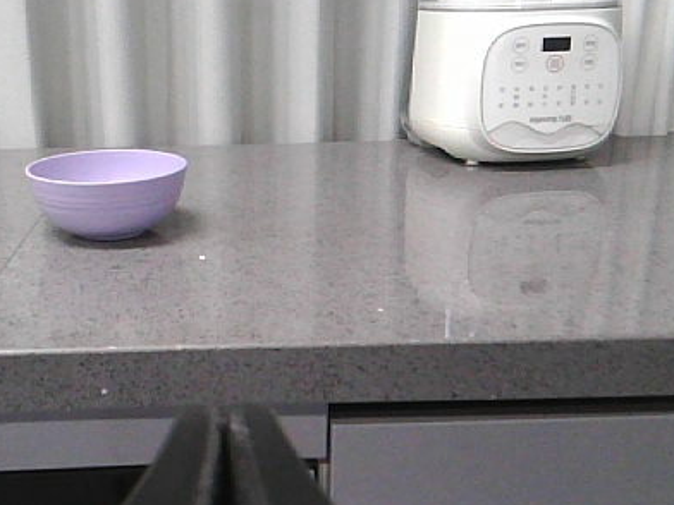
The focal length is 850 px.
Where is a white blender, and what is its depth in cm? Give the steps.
Location: (514, 74)
Opposite edges: (418, 16), (619, 16)
Apparent span = 619 - 418 = 201 px
Real span ≈ 21.1 cm
Distance = focal length · real span / apparent span = 850 · 21.1 / 201 = 89.2 cm
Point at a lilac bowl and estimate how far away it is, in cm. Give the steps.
Location: (98, 194)
Opposite edges: (35, 194), (179, 194)
Apparent span = 179 - 35 = 144 px
Real span ≈ 11.6 cm
Distance = focal length · real span / apparent span = 850 · 11.6 / 144 = 68.5 cm
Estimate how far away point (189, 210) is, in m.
0.80
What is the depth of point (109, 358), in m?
0.50
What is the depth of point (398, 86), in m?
1.12
